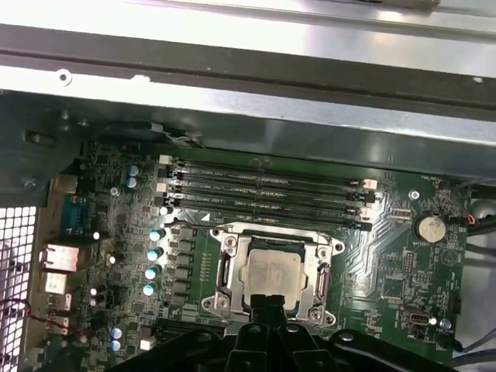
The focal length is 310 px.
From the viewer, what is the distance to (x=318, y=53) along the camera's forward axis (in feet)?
0.853

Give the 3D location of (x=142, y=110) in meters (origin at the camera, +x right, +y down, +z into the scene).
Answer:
(-0.053, -0.040, 0.157)

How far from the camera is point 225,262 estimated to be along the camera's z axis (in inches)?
9.14

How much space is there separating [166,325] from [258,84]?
0.681ft

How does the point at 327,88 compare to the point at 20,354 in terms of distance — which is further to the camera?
the point at 20,354

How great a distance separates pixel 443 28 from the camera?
0.842 ft

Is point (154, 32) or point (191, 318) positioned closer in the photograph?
point (191, 318)

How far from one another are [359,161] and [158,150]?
148 mm

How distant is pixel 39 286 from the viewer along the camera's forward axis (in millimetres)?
209

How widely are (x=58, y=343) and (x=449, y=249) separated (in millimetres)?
304

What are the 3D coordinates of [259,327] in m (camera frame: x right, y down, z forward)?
(0.005, 0.053, 0.117)

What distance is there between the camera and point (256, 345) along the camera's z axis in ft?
0.332

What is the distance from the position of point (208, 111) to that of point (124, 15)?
0.236 meters

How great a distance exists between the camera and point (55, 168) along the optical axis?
0.183 metres

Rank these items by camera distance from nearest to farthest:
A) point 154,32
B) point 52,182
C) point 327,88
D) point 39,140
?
1. point 327,88
2. point 39,140
3. point 52,182
4. point 154,32

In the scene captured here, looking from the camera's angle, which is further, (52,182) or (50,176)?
(52,182)

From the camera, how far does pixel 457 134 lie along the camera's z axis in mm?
86

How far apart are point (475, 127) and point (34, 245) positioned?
0.243m

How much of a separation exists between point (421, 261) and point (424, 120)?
0.184 metres

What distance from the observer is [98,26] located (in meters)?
0.262

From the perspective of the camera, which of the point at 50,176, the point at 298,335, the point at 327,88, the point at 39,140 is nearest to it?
the point at 327,88

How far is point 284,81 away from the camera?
0.086m

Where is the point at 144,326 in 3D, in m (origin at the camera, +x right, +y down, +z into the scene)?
(-0.079, 0.105, 0.236)
